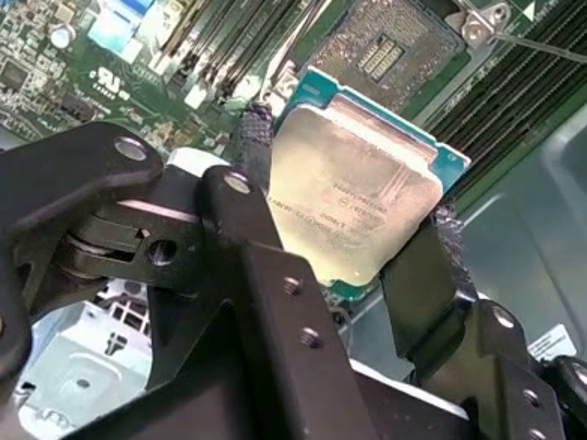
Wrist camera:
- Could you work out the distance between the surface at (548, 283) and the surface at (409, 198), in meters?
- They're about 0.126 meters apart.
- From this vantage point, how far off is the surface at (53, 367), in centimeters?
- Maybe 27.6 centimeters.
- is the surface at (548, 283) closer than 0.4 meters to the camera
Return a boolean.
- true
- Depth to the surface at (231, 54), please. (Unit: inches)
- Somewhere near 10.7 inches.
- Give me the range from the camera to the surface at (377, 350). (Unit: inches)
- Somewhere near 12.4 inches.
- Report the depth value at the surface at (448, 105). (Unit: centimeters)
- Close to 28.4 centimeters.
